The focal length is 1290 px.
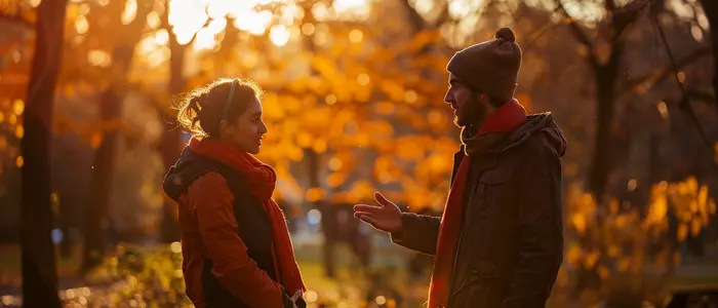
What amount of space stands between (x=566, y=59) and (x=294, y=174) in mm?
53575

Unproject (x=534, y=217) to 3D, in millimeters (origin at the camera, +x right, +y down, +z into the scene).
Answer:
(586, 210, 4285)

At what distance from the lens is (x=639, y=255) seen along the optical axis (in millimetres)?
17266

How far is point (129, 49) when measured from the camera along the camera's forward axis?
725 inches

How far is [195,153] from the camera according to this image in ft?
16.0

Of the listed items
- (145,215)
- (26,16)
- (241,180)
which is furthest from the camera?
(145,215)

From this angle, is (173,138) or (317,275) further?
(317,275)

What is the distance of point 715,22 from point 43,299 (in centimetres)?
704

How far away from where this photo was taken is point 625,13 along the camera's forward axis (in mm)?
9836

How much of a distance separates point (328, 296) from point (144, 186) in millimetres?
39416

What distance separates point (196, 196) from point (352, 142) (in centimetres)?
1511

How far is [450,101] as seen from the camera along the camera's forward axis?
4645 millimetres

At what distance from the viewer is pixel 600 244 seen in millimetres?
17656

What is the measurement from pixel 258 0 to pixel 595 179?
10.2 m

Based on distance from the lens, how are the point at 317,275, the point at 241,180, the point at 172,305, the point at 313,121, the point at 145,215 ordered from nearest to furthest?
the point at 241,180, the point at 172,305, the point at 313,121, the point at 317,275, the point at 145,215

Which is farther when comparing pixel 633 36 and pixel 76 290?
pixel 633 36

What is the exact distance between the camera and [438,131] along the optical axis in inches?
798

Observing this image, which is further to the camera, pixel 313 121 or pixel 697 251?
pixel 697 251

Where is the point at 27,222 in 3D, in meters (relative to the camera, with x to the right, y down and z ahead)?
(-3.31, 0.68, 12.82)

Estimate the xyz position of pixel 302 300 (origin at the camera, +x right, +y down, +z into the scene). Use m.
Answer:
(-0.22, 0.57, 5.00)

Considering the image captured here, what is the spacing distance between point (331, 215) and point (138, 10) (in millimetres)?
18787

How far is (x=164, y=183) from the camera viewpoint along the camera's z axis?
486 centimetres

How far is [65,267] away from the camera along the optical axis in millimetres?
34188
